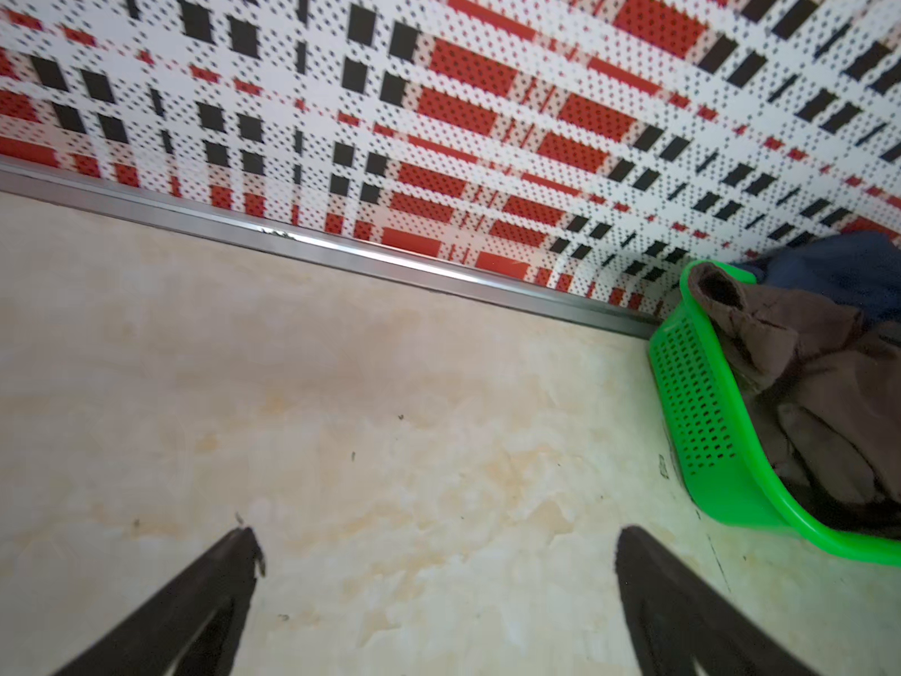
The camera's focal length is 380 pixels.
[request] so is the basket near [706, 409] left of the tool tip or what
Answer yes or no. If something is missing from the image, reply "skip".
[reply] no
